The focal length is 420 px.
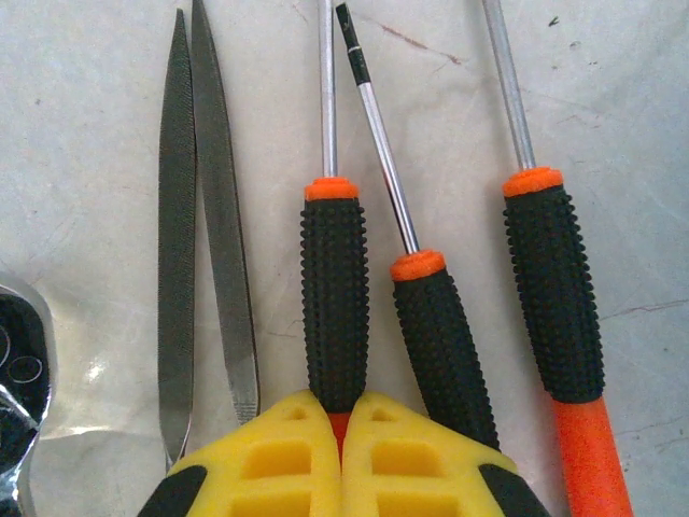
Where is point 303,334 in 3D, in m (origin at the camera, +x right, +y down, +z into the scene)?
(-0.008, 0.016, 0.094)

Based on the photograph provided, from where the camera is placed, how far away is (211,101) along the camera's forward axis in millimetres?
86

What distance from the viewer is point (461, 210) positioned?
0.09 meters

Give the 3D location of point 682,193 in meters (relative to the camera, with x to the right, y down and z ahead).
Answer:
(0.072, -0.014, 0.087)

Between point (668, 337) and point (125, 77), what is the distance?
129mm

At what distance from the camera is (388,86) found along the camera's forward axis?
0.284ft

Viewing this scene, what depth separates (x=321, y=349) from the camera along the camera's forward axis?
8.2 centimetres

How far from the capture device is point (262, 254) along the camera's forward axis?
0.300 ft

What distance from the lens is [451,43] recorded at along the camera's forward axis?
0.09 meters

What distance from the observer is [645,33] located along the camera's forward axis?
0.08 meters

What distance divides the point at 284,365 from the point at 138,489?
4.8 centimetres

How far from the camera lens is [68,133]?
0.296ft

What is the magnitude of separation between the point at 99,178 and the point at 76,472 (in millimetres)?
70

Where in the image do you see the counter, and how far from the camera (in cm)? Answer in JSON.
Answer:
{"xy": [87, 129], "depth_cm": 9.0}

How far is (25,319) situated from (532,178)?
0.10m
